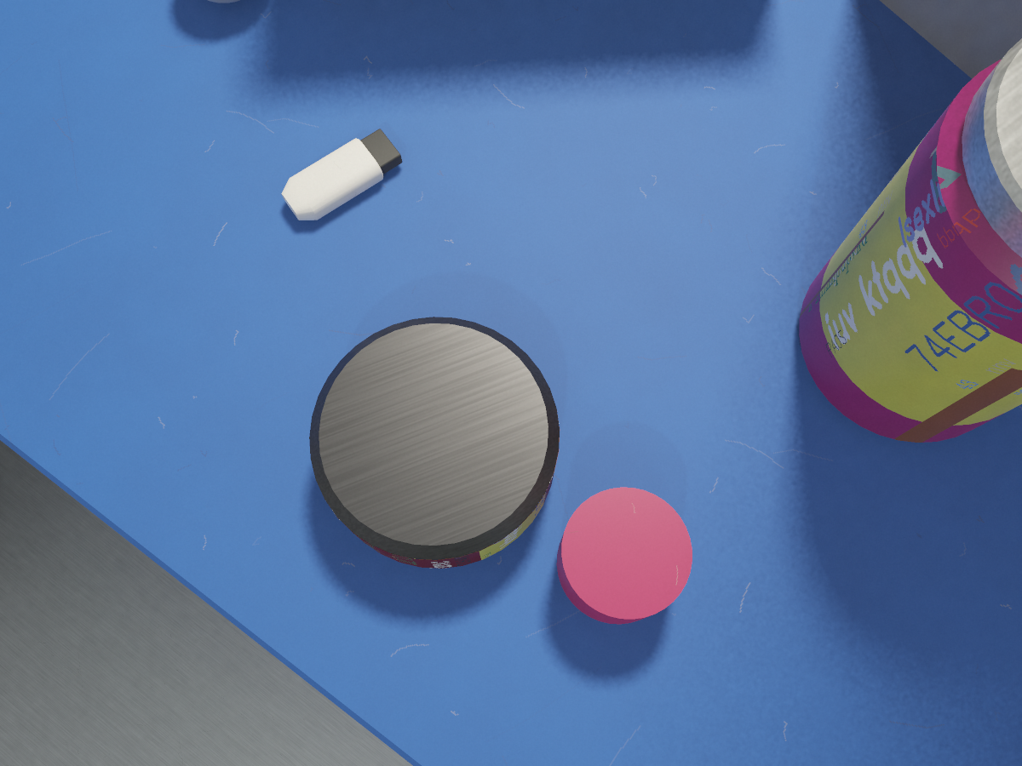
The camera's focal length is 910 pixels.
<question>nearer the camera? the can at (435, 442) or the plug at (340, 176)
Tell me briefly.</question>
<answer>Going with the can.</answer>
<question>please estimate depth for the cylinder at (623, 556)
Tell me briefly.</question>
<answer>29.5 cm, roughly.</answer>
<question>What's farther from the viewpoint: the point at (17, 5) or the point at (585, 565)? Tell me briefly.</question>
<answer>The farther one is the point at (17, 5).</answer>
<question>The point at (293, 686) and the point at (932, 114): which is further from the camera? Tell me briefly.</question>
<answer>My answer is the point at (293, 686).</answer>
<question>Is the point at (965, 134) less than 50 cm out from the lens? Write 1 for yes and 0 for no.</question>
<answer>1</answer>
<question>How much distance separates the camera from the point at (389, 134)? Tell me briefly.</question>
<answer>It's 38.0 cm away.</answer>
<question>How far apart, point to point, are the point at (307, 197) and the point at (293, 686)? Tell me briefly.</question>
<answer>Around 91.0 cm, point to point.</answer>
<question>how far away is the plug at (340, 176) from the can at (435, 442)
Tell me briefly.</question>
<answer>Approximately 12.4 cm.</answer>
